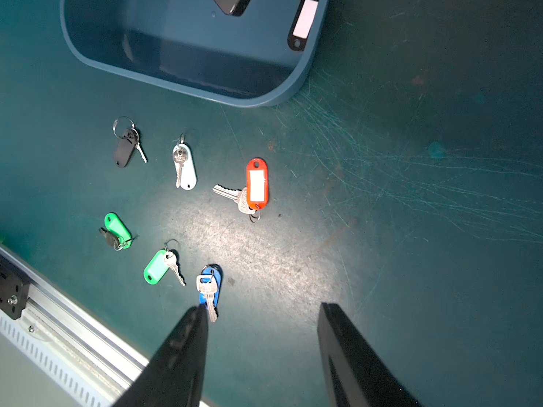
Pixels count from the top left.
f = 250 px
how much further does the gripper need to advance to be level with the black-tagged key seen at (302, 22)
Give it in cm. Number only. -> 19.9
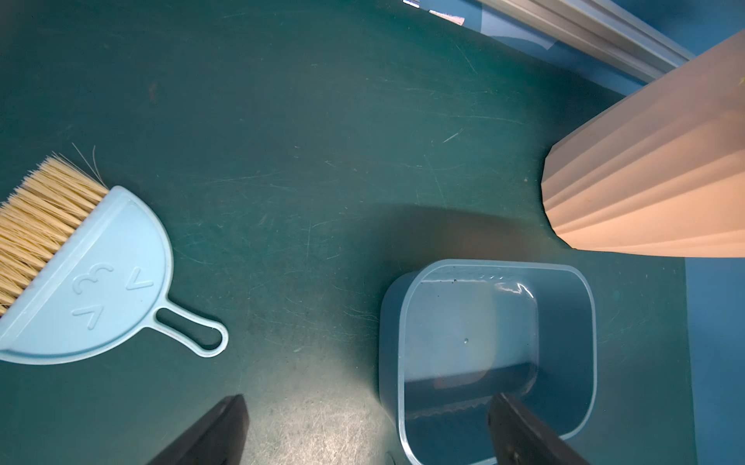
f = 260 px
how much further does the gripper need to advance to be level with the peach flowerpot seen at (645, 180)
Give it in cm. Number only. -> 18.1
